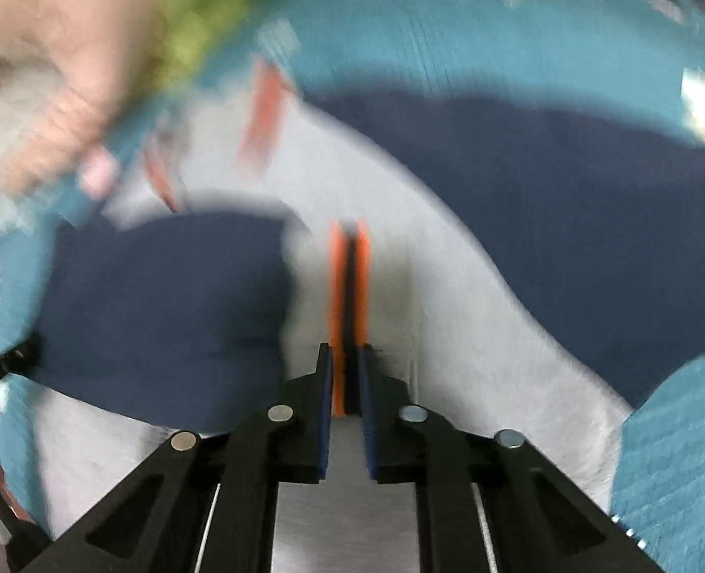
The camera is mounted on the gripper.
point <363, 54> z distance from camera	231 millimetres
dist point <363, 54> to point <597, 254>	251 millimetres
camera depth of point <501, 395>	135 millimetres
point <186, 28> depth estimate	257 millimetres
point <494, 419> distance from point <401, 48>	296 millimetres
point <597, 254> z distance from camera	141 millimetres
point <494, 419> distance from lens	132 millimetres
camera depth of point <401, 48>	223 millimetres
